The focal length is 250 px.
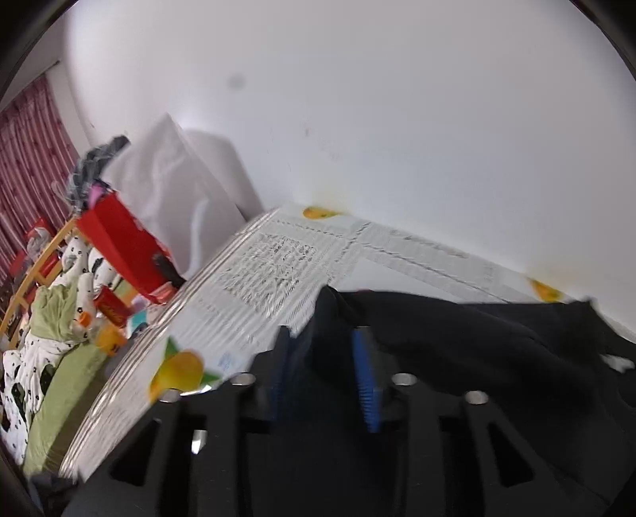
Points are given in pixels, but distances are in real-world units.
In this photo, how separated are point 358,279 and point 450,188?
103 mm

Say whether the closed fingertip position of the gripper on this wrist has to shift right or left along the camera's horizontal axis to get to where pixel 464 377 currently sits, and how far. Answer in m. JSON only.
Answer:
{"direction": "right", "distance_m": 0.074}

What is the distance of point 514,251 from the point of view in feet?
0.504

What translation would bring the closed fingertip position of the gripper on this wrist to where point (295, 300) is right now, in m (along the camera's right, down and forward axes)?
(-0.017, -0.020, 0.024)

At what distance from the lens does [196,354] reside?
5.48 inches

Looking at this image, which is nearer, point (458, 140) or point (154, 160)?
point (458, 140)

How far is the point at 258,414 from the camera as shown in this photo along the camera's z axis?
0.070m

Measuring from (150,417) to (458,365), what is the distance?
0.453 feet

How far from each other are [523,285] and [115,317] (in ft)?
2.260

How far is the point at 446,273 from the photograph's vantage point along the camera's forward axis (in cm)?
14.5

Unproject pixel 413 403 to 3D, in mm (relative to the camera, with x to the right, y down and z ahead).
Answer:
(29, 40, 66)

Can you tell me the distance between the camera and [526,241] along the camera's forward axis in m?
0.143

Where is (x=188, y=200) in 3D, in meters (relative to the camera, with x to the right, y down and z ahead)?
(-0.178, -0.098, 0.286)

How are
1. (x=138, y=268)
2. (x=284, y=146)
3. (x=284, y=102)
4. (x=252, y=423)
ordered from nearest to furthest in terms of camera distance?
(x=252, y=423) < (x=284, y=102) < (x=284, y=146) < (x=138, y=268)

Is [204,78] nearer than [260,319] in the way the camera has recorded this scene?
No

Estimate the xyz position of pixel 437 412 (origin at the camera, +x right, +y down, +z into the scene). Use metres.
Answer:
(0.036, 0.043, 0.062)

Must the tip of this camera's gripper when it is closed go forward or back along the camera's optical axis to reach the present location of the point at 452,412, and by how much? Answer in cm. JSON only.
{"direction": "back", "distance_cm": 6.8}

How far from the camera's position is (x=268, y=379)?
0.274 feet

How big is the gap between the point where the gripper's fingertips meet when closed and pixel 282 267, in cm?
6.7

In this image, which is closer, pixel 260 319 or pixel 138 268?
pixel 260 319

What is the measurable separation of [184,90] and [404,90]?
318 mm

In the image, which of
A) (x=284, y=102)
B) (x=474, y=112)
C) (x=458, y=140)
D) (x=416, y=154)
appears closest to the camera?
(x=474, y=112)

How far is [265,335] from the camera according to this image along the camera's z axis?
0.141 m

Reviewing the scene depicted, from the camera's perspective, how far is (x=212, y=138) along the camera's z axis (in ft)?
0.937

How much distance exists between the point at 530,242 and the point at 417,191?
4.14 inches

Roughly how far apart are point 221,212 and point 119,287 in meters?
0.548

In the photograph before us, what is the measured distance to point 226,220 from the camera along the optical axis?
1.092ft
